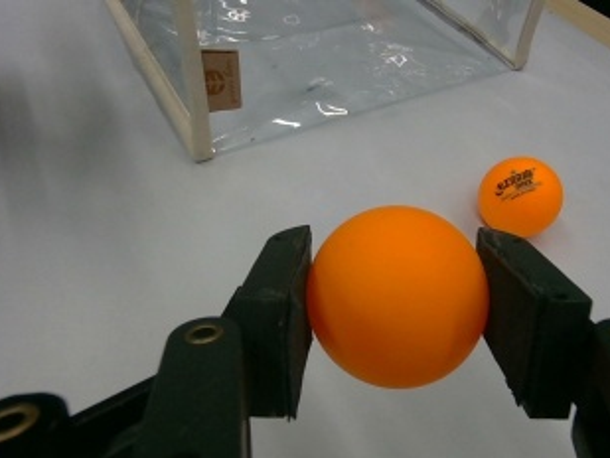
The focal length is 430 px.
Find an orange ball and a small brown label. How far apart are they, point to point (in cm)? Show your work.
Orange ball: pixel (520, 192), depth ≈ 19.6 cm
Small brown label: pixel (222, 62), depth ≈ 20.6 cm
Gap across the image ≈ 15.4 cm
Depth gap = 20.6 − 19.6 = 1.0 cm
Straight-line distance = √(gap across the image² + depth gap²) = √(15.4² + 1.0²) = 15.4 cm
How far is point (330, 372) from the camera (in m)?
0.172
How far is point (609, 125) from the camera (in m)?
0.291
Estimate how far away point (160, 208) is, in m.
0.214
